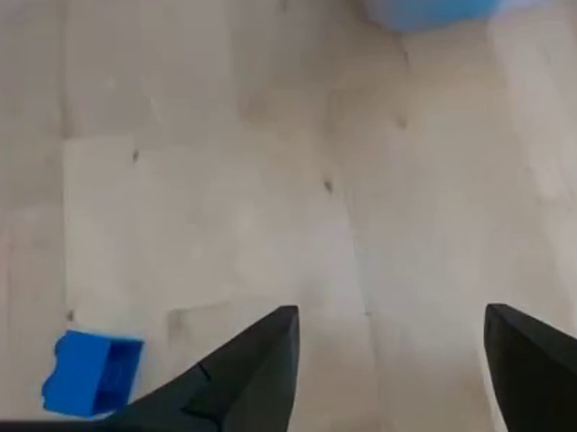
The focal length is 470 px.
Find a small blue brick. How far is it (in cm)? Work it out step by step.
Position in the image: (92, 373)
Opposite edges: (52, 370), (134, 380)
Apparent size = √((134 - 52)² + (380 - 370)²) = 83 px
Actual size ≈ 3.4 cm
Depth = focal length · actual size / apparent size = 470 · 3.4 / 83 = 19.3 cm
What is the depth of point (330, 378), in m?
0.213
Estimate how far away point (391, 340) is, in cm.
21.8
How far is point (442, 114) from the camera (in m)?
0.246
